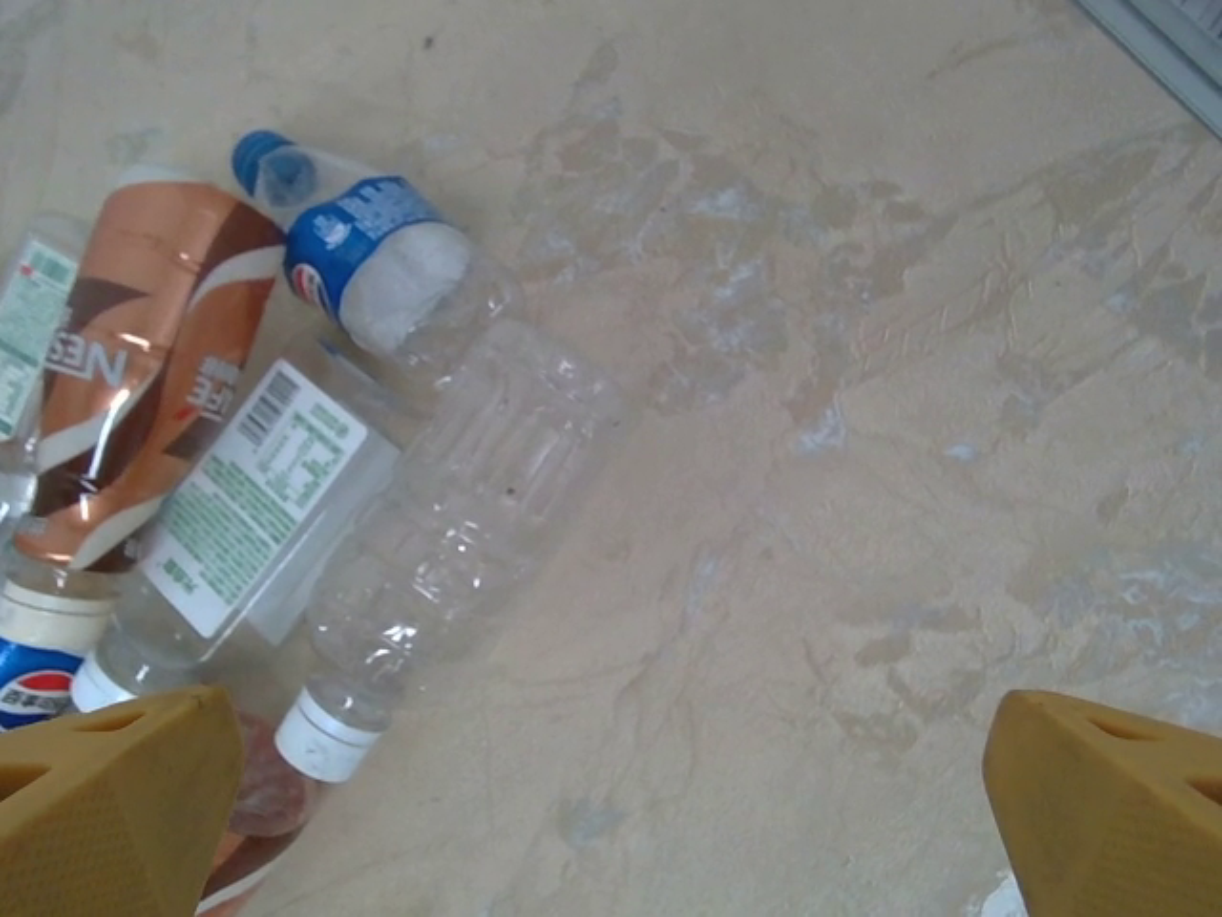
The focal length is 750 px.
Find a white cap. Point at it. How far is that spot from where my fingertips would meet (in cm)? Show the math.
Where the fingertips would meet: pixel (612, 725), depth ≈ 9.4 cm
White cap: pixel (316, 744), depth ≈ 24.2 cm
Ahead = object depth - fingertip depth = 24.2 - 9.4 = 14.8 cm
Right of the fingertips ≈ -9.5 cm
Down from the fingertips ≈ 6.0 cm
Distance = sqrt(ahead^2 + right^2 + down^2) = sqrt(14.8^2 + (-9.5)^2 + 6.0^2) = 18.6 cm
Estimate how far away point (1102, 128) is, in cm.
27.5
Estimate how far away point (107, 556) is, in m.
0.25
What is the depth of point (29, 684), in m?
0.27
